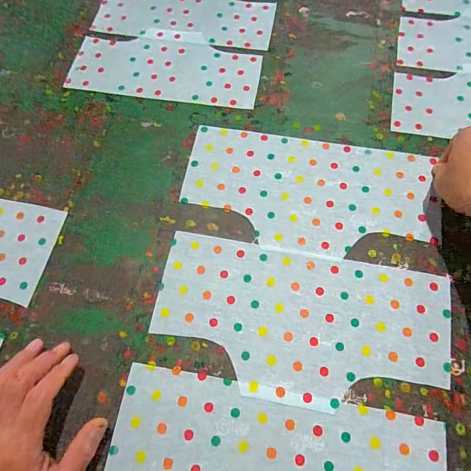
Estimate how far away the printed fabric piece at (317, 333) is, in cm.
38.6
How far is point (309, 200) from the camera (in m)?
0.449
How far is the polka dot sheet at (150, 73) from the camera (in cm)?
53.4
